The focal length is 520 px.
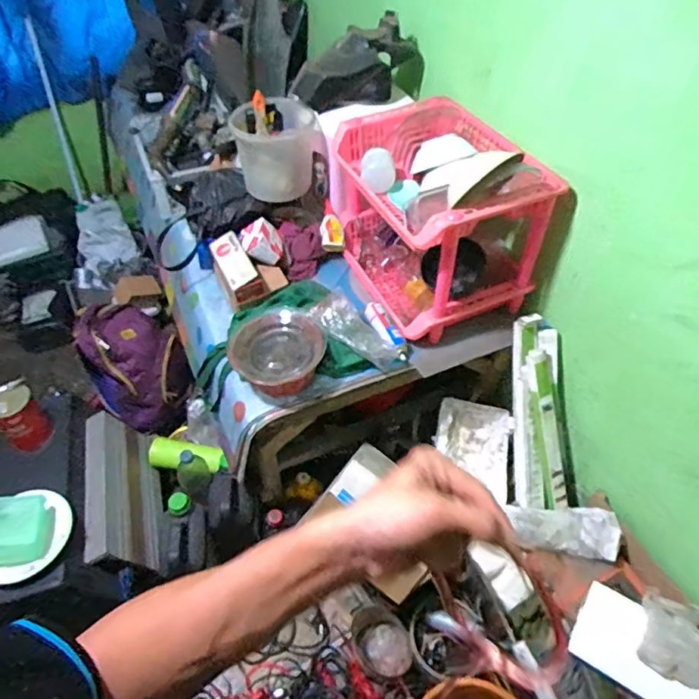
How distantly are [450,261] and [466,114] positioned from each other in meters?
0.40

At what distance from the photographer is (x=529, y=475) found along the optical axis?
1.28 metres

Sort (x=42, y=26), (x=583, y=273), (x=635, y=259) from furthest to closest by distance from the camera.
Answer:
(x=42, y=26) > (x=583, y=273) > (x=635, y=259)

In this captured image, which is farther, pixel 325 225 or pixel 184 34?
pixel 184 34

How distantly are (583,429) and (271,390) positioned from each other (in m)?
0.74

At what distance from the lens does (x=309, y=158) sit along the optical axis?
1.30 metres

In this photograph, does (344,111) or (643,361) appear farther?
(344,111)

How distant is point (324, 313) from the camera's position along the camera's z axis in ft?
3.78

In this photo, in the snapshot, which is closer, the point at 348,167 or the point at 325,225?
the point at 348,167

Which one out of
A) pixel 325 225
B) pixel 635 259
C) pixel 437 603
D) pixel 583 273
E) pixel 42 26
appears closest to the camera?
pixel 635 259

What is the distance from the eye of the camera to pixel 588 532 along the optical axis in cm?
123.3

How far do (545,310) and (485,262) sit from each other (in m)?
0.18

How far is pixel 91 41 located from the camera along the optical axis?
194.6 cm

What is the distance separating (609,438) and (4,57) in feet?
7.74

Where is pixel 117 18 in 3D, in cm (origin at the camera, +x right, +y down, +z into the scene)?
(-93.7, -133.8, 202.2)

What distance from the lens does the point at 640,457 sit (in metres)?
1.14

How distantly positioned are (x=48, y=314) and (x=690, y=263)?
7.200ft

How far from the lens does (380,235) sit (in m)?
1.37

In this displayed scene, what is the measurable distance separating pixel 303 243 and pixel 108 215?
1360mm

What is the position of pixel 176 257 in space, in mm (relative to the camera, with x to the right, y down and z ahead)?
(-491, -262, 1455)

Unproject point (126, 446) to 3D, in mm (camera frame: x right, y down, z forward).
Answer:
(-610, 264, 1416)

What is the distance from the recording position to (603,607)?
112.0 cm

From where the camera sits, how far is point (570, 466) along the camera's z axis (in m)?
1.35
